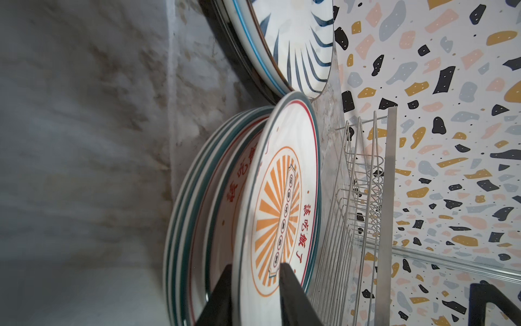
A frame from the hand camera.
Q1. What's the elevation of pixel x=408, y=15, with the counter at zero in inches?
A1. 4.9 inches

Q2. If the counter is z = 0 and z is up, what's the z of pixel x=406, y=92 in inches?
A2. 5.1 inches

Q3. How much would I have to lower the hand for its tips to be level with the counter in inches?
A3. 2.3 inches

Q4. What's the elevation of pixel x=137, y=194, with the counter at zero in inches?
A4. 0.0 inches

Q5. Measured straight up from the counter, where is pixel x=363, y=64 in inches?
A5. 1.7 inches

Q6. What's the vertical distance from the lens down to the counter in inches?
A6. 4.4 inches

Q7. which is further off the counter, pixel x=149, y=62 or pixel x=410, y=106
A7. pixel x=410, y=106

